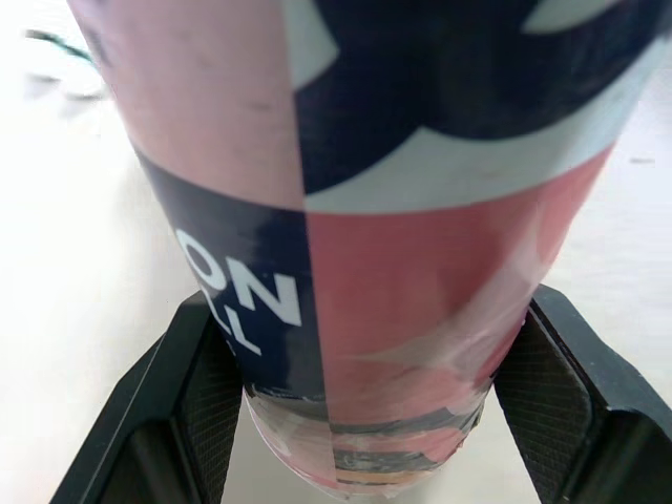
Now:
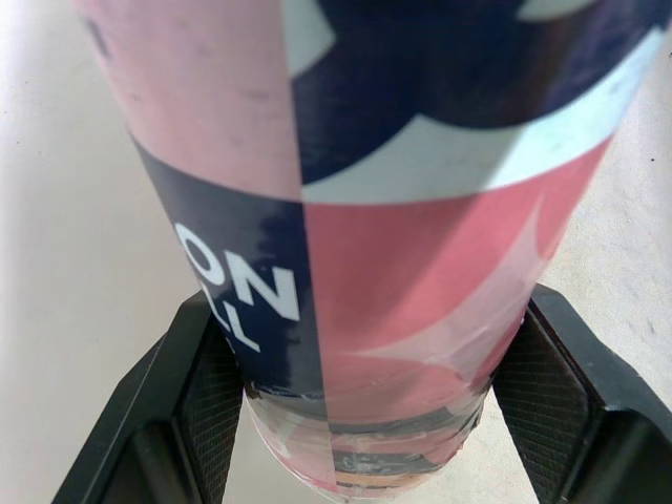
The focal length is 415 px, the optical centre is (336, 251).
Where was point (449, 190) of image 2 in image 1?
moved
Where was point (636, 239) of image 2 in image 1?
out of view
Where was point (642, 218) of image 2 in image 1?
out of view
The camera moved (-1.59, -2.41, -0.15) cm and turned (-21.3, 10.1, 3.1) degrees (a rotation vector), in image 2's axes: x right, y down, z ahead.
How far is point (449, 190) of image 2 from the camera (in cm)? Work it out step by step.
Same point in image 1: it moved, so can't triangulate
Depth by eye: about 4.9 cm
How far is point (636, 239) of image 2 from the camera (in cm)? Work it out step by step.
Same point in image 1: out of view, so can't triangulate
Depth by eye: about 14.0 cm
